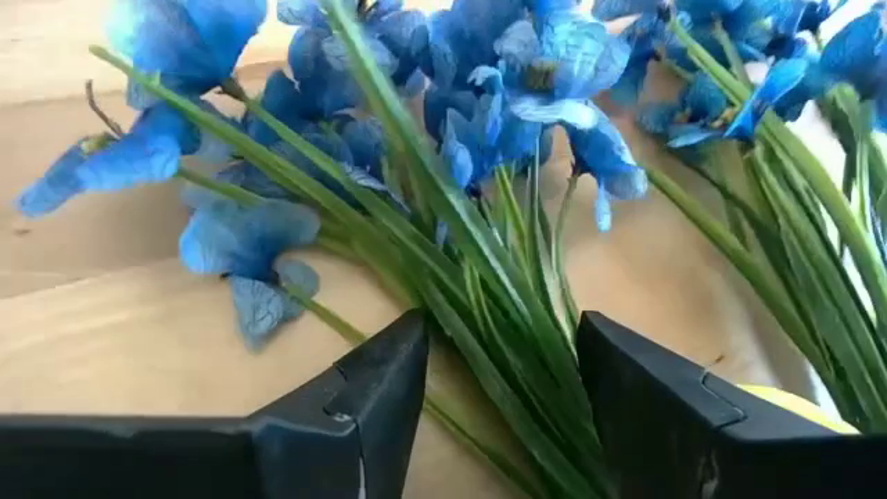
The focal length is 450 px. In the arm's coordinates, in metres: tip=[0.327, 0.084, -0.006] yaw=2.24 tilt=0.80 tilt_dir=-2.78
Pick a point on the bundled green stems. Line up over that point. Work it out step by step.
Bundled green stems: at (513, 305)
Going straight down, the gripper lands at: (489, 332)
Gap right in the image ≈ 0.001 m
Gap up in the image ≈ 0.003 m
Image right, in the arm's axes = (cos(yaw), sin(yaw)) = (cos(2.24), sin(2.24)) = (-0.620, 0.784)
Image up, in the arm's axes = (-sin(yaw), cos(yaw)) = (-0.784, -0.620)
Move = gap right * image right + gap up * image up = 0.001 * (-0.620, 0.784) + 0.003 * (-0.784, -0.620) = (-0.003, -0.001) m
New position = tip + move = (0.327, 0.084) + (-0.003, -0.001) = (0.324, 0.083) m
Distance to move = sqrt((-0.003)^2 + (-0.001)^2) = 0.003 m
Lined up before moving (within 0.02 m)? 0.003 < 0.02, so yes
